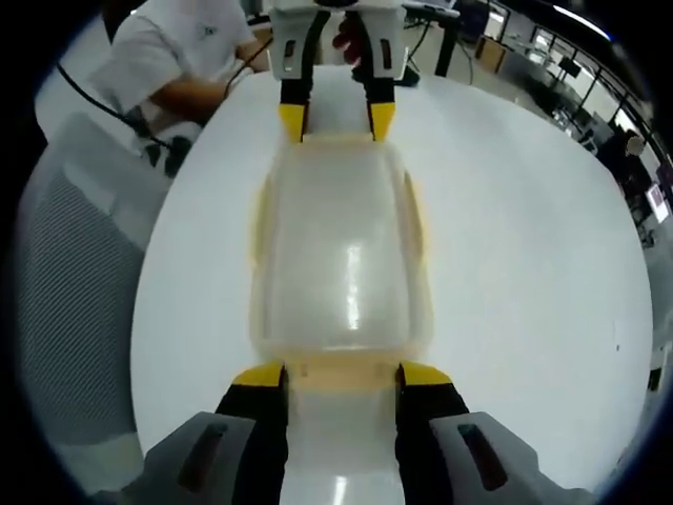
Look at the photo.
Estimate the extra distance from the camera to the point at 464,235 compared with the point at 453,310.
2.1 cm
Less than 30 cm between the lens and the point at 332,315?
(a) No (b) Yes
(b)
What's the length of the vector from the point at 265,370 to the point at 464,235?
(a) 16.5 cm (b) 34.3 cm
(a)
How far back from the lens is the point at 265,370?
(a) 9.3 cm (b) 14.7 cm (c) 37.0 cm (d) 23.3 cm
(a)
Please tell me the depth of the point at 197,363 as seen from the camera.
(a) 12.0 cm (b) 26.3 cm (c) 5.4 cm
(a)
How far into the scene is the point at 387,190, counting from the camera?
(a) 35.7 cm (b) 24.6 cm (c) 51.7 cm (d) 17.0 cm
(d)
